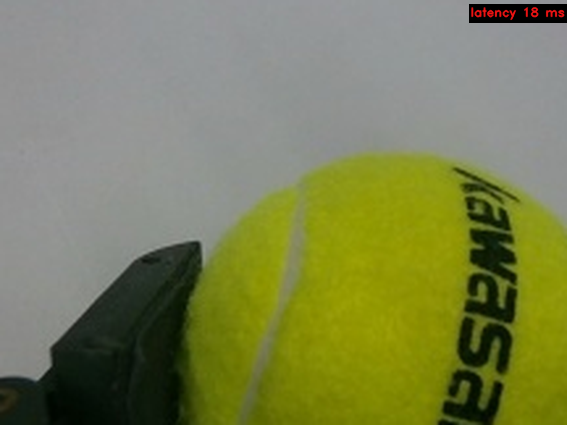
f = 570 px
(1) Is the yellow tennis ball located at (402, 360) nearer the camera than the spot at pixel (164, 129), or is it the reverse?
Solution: yellow tennis ball located at (402, 360)
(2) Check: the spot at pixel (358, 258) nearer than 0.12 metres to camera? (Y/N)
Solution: Y.
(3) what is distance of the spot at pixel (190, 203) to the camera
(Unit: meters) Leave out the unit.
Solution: 0.165
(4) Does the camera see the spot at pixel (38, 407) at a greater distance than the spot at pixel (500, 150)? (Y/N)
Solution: N.
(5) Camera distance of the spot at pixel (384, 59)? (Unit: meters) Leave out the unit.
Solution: 0.189
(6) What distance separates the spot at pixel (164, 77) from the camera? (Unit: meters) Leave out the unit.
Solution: 0.183
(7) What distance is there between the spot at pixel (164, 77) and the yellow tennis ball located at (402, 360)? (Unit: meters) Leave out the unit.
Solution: 0.143
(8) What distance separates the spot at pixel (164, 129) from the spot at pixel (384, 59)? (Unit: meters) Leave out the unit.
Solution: 0.075
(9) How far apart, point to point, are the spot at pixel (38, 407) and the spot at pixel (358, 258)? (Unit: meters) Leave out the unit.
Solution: 0.040
